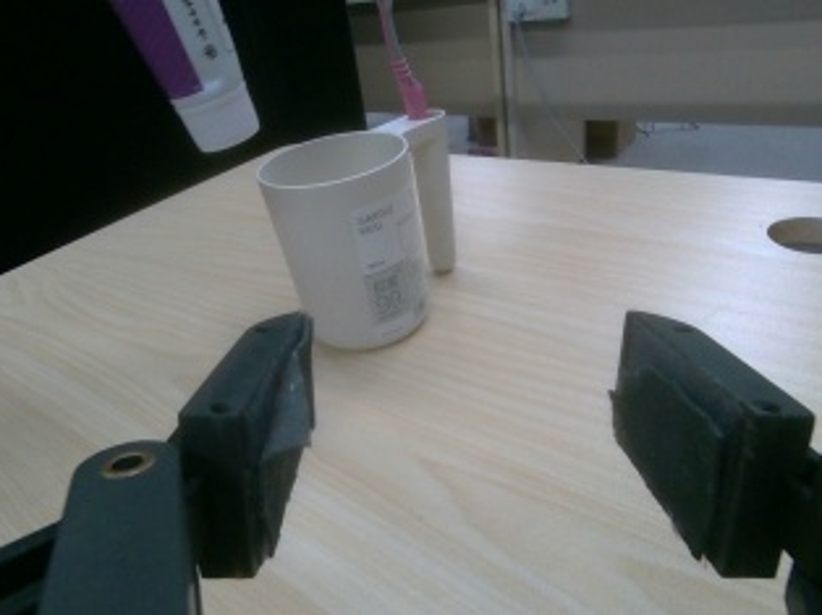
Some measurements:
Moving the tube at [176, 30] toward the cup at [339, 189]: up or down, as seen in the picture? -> down
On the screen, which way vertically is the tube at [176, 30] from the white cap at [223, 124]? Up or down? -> up
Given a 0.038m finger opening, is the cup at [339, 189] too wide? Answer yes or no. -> yes
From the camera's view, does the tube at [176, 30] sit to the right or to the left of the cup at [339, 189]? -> left
